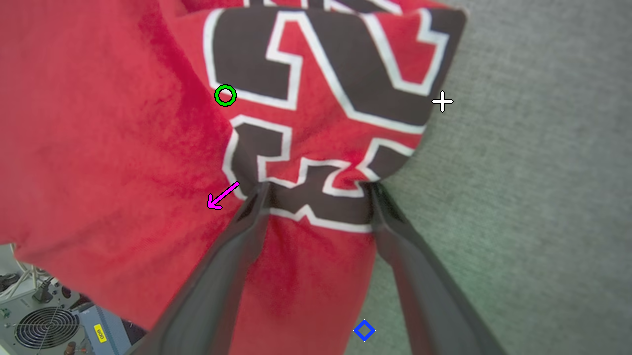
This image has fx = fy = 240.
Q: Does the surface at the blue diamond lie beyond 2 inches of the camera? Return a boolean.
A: True
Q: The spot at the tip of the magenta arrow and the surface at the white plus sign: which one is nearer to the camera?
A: The surface at the white plus sign.
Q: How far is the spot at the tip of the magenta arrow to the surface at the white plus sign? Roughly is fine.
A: 4 inches.
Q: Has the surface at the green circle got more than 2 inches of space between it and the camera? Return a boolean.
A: True
